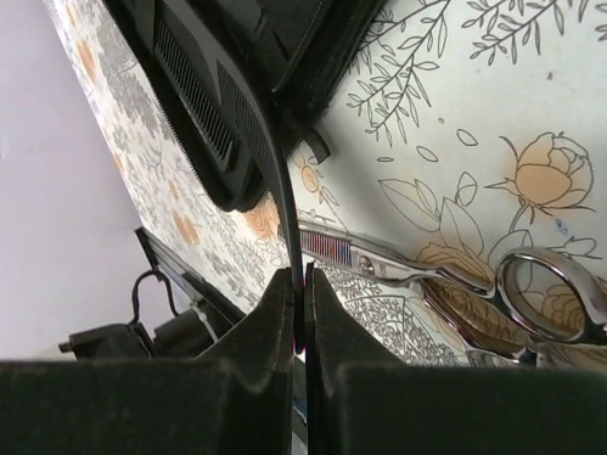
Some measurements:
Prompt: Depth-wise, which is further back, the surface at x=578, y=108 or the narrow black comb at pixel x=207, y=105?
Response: narrow black comb at pixel x=207, y=105

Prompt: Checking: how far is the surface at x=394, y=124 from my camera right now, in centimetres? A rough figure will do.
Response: 13

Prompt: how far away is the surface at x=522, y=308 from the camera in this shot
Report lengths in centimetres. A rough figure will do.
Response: 12

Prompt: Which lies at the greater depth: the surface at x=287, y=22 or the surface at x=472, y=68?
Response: surface at x=287, y=22

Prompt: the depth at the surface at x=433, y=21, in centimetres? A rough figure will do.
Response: 11

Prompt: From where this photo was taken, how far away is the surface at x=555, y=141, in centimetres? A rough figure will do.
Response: 10

